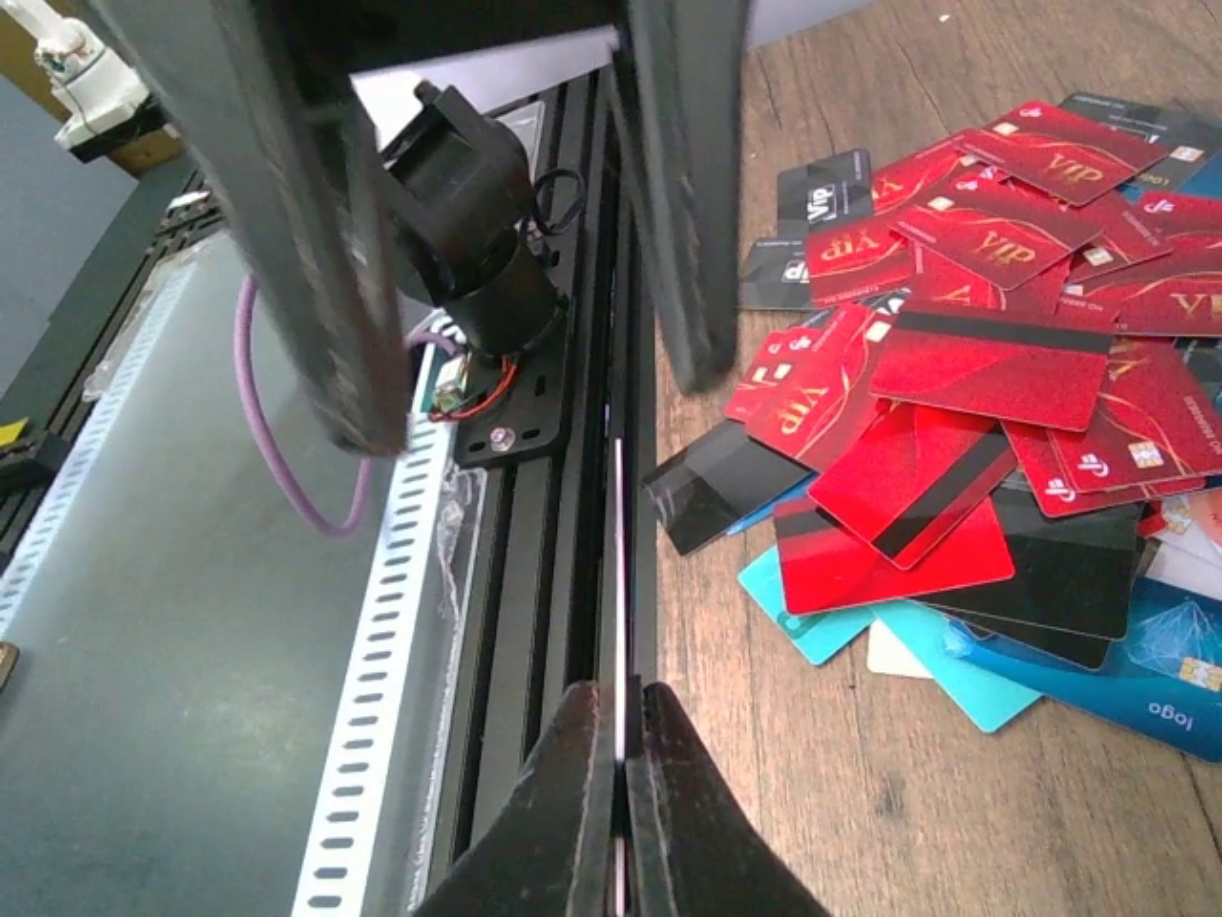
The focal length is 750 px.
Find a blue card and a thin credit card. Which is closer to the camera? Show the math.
Blue card: at (990, 698), depth ≈ 26.1 cm
Thin credit card: at (923, 467), depth ≈ 30.9 cm
Comparison: 26.1 < 30.9
Closer: blue card
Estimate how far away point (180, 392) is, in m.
0.628
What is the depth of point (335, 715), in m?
0.376
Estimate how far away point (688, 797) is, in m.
0.065
